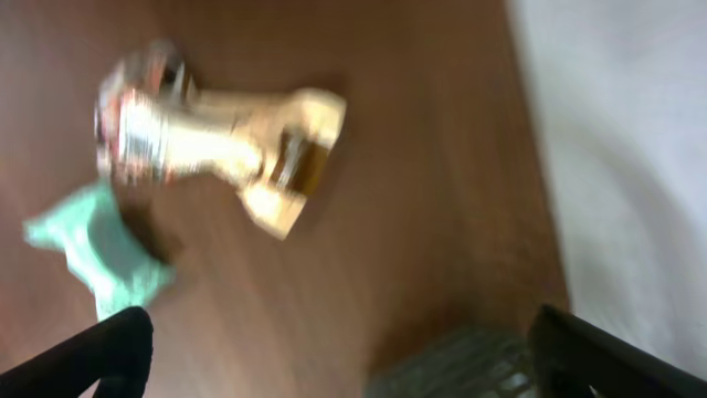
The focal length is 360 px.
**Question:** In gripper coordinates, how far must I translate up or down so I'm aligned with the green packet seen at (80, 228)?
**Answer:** Down: 84 mm

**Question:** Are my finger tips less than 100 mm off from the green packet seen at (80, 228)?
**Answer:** No

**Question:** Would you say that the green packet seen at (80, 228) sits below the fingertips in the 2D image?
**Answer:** No

